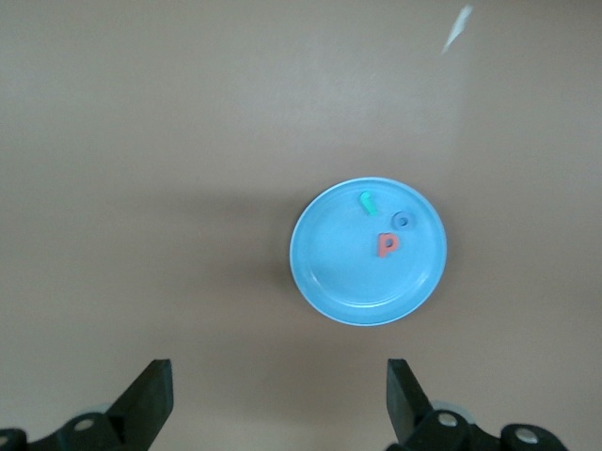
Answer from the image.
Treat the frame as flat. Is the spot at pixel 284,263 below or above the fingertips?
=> above
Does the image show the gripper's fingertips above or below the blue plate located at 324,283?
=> below
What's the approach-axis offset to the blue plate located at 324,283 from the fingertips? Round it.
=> 33 centimeters
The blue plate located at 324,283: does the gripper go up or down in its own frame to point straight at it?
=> down
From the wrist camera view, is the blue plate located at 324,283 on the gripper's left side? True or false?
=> false
